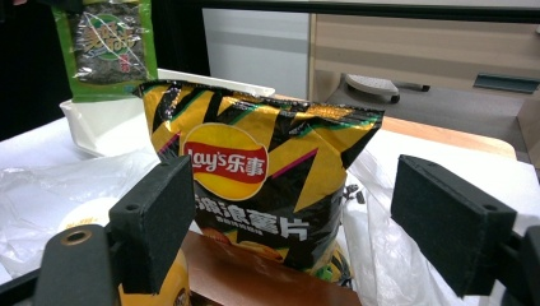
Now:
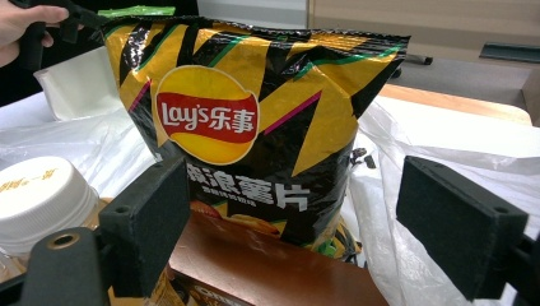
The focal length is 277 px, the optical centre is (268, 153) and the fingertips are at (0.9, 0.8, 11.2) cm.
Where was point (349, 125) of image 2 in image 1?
[339, 174]
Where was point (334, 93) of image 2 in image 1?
[327, 150]
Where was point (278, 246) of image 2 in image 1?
[281, 270]
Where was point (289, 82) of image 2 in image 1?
[293, 139]
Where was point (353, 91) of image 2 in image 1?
[342, 148]
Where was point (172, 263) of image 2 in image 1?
[189, 284]
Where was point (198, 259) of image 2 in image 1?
[210, 281]
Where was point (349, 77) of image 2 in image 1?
[339, 138]
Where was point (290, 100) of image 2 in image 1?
[293, 153]
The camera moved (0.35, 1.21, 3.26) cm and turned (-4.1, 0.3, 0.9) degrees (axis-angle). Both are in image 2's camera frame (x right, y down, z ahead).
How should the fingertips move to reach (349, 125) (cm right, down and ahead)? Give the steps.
Match in image 1: (339, 174)
Lens distortion: small
Without the rotation = (339, 174) rotated by (4.1, -0.3, -0.9) degrees = (337, 153)
Parallax in y = 153 - 125 = 28 px
Pixels from centre = 153 - 153 = 0 px
Depth = (focal length * move down - pixels from centre * move ahead) / parallax = (277 * 1.21 - 0 * 3.26) / 28 = (335.17 - 0) / 28 = 335.17 / 28 = 12.0 cm
Right of the camera = (x - centre x) * depth / focal length = (349 - 268) * 12.0 / 277 = 3.5 cm
Down from the camera = (y - centre y) * depth / focal length = (125 - 153) * 12.0 / 277 = -1.2 cm
Offset = (right, down, depth) - fingertips = (3.5, -1.2, 12.0) - (0.9, 0.8, 11.2) = (2.6, -2.0, 0.8) cm
Would closing now pinch that exact spot? maybe
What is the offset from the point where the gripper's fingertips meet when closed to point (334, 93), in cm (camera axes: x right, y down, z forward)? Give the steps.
Match in image 1: (327, 150)
Lens distortion: small
Without the rotation = (327, 150) rotated by (4.1, -0.3, -0.9) degrees = (325, 129)
Parallax in y = 129 - 93 = 36 px
Pixels from centre = 129 - 153 = -24 px
Depth = (focal length * move down - pixels from centre * move ahead) / parallax = (277 * 1.21 - (-24) * 3.26) / 36 = (335.17 - (-78.24)) / 36 = 413.41 / 36 = 11.5 cm
Right of the camera = (x - centre x) * depth / focal length = (334 - 268) * 11.5 / 277 = 2.7 cm
Down from the camera = (y - centre y) * depth / focal length = (93 - 153) * 11.5 / 277 = -2.5 cm
Offset = (right, down, depth) - fingertips = (2.7, -2.5, 11.5) - (0.9, 0.8, 11.2) = (1.8, -3.3, 0.3) cm
Would closing now pinch that exact spot? no
